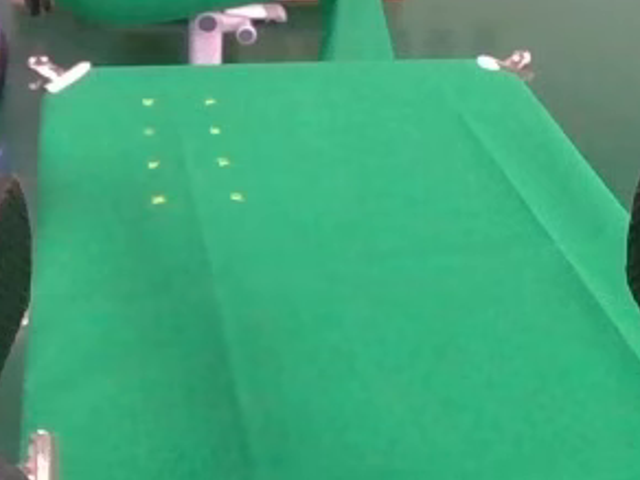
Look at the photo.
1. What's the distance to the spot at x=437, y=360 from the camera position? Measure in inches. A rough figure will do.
About 30 inches from the camera.
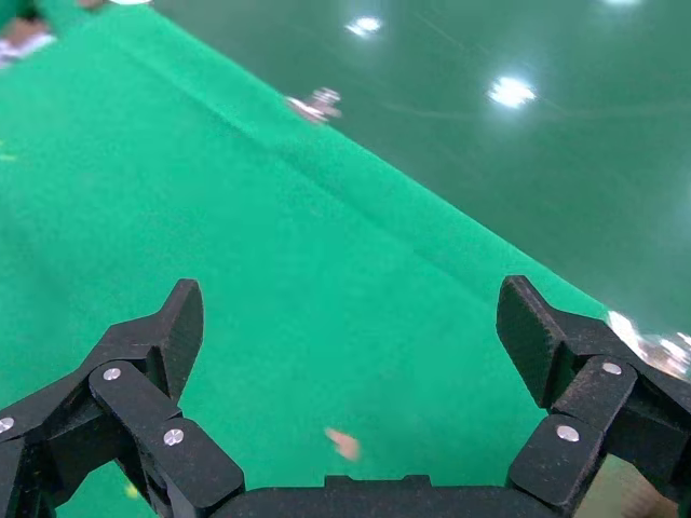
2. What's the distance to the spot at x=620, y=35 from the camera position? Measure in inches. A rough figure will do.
About 25 inches from the camera.
